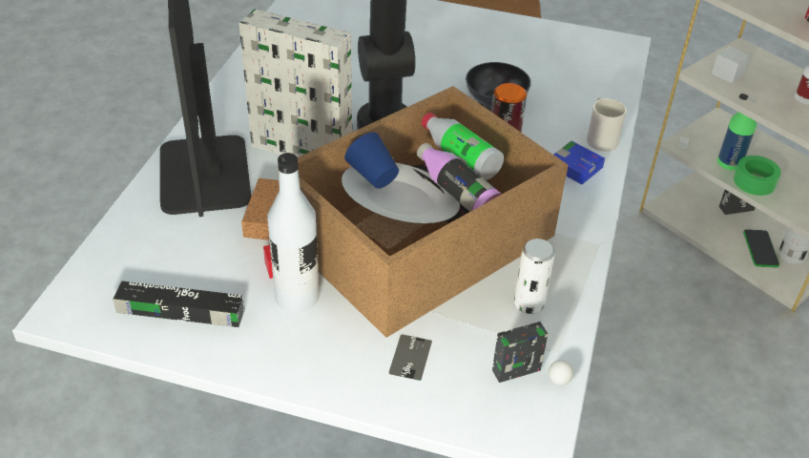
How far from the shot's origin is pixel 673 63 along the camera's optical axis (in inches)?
134.46

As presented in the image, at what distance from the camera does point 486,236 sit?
157.9cm

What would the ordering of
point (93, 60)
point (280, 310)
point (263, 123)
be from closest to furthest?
point (280, 310)
point (263, 123)
point (93, 60)

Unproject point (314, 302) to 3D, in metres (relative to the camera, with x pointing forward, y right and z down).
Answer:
(1.596, -0.153, 0.126)

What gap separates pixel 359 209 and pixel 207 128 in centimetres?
31.8

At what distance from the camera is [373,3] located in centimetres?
173.9

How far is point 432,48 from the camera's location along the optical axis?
86.71 inches

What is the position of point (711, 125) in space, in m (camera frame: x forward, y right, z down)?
(2.714, 0.887, -0.299)

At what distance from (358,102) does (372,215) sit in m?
0.423

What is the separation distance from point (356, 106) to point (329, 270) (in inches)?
20.83

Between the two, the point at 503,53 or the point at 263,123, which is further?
the point at 503,53

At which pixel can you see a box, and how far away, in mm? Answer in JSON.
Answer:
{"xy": [295, 82], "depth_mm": 1754}

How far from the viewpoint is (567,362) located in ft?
4.856

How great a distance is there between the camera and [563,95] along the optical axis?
207.6 centimetres

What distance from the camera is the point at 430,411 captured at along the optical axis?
1.447 metres

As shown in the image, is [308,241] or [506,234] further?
[506,234]

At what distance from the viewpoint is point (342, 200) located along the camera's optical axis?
174.5cm

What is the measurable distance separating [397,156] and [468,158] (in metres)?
0.178
